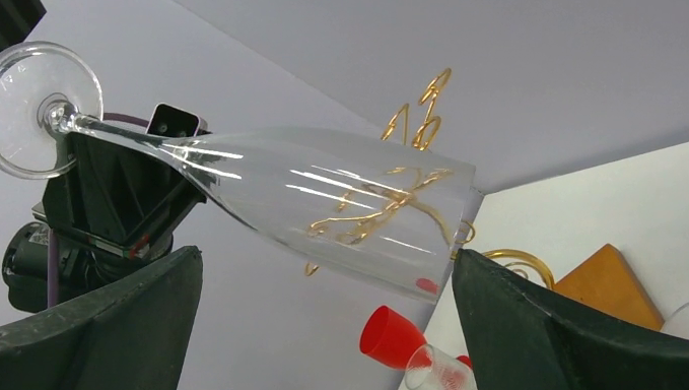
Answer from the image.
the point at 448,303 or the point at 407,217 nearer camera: The point at 407,217.
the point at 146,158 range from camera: 11.3 in.
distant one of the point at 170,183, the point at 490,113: The point at 490,113.
